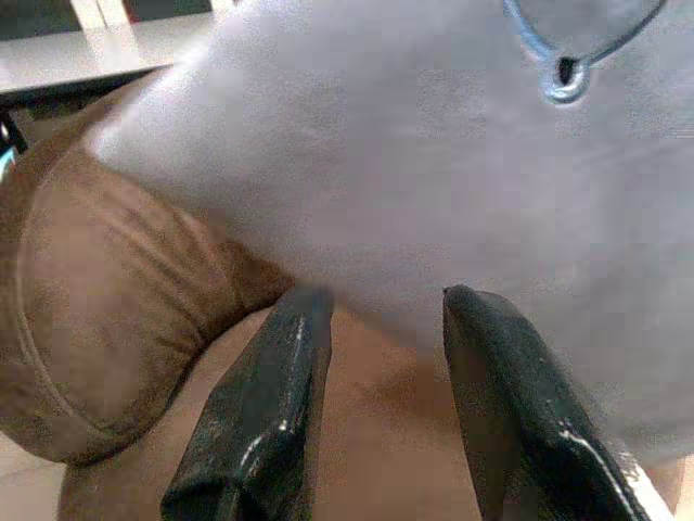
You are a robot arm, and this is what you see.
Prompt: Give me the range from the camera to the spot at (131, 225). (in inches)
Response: 21.4

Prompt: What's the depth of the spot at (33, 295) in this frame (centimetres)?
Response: 44.1

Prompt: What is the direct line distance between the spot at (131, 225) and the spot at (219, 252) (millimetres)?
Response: 125

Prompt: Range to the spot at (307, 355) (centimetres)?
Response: 7.1

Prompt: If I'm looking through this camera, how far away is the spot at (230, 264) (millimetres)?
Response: 642

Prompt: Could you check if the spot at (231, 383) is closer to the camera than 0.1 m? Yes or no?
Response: yes

